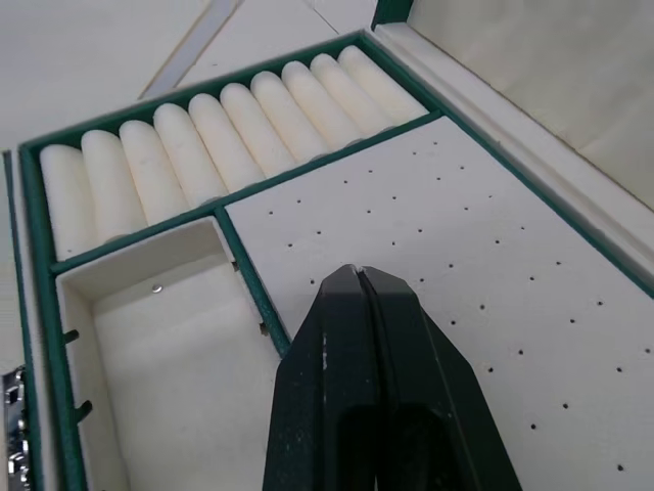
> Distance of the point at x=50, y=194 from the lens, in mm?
135
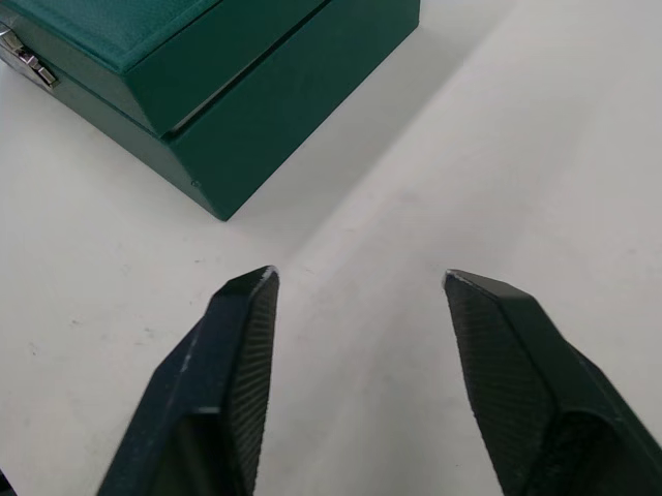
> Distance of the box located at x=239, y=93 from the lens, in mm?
153
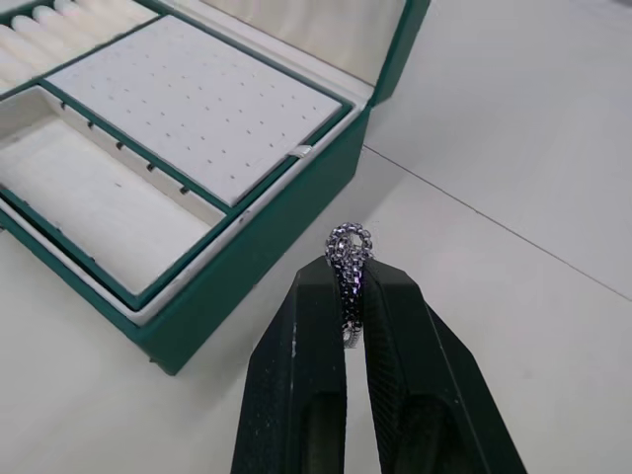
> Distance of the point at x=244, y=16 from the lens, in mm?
252
